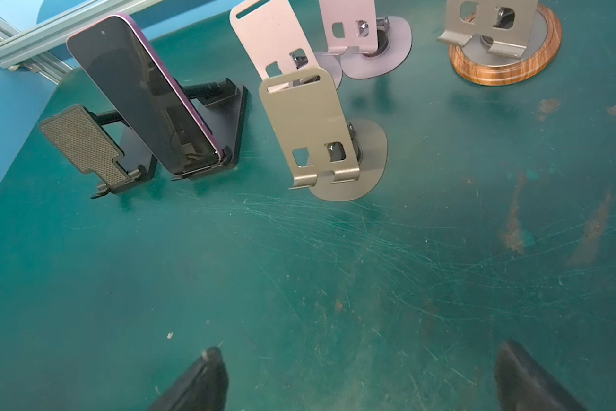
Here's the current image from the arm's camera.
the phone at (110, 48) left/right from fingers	20.7 centimeters to the left
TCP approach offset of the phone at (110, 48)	23.3 centimeters
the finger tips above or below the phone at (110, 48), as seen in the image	below
